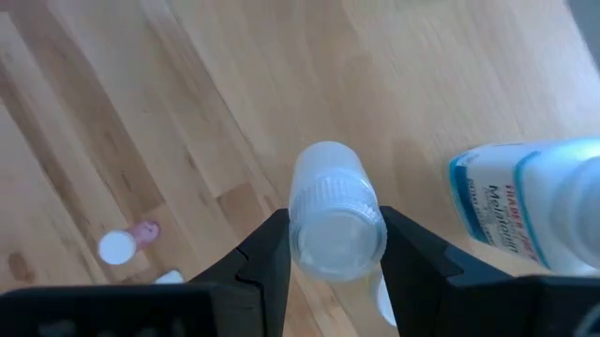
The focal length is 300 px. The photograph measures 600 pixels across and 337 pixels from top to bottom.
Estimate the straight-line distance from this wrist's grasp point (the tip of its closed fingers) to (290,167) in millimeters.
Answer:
60

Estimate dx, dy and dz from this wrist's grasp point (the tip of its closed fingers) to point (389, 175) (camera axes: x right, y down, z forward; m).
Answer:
(0.036, -0.015, 0.060)

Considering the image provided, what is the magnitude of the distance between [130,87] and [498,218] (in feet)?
1.048

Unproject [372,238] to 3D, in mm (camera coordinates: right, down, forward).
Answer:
(20, 21, 90)

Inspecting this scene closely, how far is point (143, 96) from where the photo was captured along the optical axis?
296mm

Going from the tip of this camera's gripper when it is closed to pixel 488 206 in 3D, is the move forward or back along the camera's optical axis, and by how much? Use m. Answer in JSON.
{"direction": "forward", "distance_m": 0.027}

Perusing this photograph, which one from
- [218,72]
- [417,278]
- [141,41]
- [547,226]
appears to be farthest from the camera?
[141,41]

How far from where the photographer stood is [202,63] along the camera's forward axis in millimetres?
158

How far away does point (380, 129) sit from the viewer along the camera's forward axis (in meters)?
0.168

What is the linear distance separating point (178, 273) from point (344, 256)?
268 mm

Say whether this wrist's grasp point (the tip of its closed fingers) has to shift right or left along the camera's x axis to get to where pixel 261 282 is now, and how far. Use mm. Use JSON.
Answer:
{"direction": "left", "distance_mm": 20}

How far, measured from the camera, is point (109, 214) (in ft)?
0.977

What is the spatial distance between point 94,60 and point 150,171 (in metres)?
0.120

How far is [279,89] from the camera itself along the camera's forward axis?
0.162 meters

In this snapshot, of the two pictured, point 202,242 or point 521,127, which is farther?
point 202,242

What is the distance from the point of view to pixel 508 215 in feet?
0.408

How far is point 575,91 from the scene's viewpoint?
0.579ft

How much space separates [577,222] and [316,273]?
8.4 centimetres

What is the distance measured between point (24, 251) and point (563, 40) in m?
0.466

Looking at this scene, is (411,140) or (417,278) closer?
(417,278)

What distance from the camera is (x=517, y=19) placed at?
173 mm

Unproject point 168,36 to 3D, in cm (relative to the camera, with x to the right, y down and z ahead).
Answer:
(-13.5, -13.0, 29.6)

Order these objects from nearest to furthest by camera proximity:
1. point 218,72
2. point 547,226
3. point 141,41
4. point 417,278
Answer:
point 417,278 < point 547,226 < point 218,72 < point 141,41

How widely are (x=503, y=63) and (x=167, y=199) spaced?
29.8 centimetres

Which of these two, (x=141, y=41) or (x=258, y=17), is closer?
(x=258, y=17)

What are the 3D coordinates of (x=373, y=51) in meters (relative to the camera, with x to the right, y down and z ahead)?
(0.037, -0.064, 0.166)

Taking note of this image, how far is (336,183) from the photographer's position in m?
0.098
